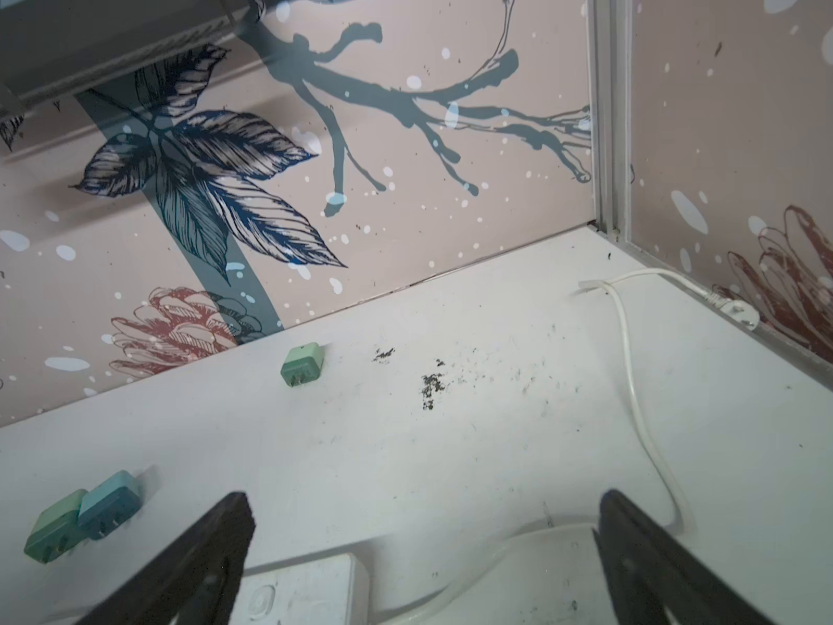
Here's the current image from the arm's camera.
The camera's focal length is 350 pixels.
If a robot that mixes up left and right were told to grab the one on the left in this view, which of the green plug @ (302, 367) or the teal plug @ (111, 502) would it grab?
the green plug

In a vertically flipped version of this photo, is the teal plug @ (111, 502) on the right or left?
left

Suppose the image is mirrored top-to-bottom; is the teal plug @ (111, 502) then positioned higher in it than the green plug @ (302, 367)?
yes

